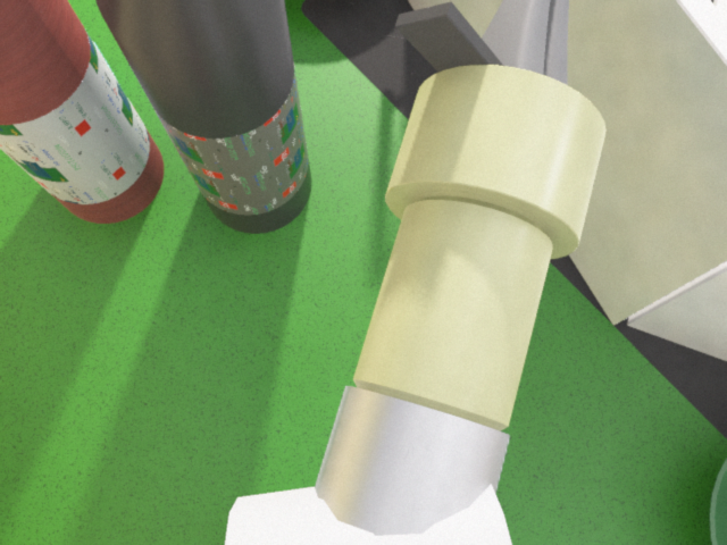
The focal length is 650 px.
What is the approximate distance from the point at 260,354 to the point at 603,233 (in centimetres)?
26.3

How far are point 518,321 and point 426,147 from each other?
0.072m

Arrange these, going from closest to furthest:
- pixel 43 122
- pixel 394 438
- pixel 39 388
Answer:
pixel 394 438 < pixel 43 122 < pixel 39 388

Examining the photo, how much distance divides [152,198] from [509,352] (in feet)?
1.246

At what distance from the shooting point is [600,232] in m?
0.452

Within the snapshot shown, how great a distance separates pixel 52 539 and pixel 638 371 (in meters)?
0.439

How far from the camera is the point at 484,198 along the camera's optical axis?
0.761 ft

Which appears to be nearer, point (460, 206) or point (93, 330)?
point (460, 206)

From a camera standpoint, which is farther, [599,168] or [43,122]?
[599,168]

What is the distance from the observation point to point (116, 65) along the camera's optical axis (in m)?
0.563

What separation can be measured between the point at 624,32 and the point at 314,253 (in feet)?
0.890

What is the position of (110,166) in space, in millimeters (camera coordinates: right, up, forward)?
(-175, 74, 451)

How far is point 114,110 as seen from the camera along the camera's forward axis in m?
0.425

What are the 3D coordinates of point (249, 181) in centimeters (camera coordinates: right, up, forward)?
(-7.5, 6.0, 42.7)

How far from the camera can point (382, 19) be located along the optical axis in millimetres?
579

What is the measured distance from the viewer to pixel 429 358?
0.221 metres

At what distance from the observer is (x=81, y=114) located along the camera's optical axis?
15.50 inches

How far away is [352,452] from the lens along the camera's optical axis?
0.221 metres

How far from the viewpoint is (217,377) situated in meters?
0.485

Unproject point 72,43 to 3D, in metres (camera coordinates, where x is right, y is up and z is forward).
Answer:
(-0.162, 0.127, 0.362)

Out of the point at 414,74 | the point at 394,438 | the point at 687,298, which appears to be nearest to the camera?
the point at 394,438

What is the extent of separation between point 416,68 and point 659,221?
0.266 meters

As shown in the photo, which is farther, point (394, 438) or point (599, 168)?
point (599, 168)
